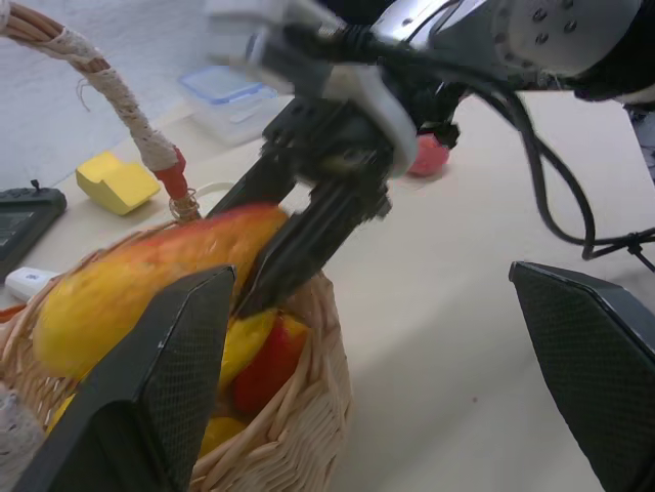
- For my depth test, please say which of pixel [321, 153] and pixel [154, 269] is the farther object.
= pixel [321, 153]
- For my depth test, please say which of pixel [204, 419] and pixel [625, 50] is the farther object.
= pixel [625, 50]
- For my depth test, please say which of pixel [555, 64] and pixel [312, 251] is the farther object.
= pixel [555, 64]
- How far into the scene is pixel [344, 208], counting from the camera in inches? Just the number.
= 6.6
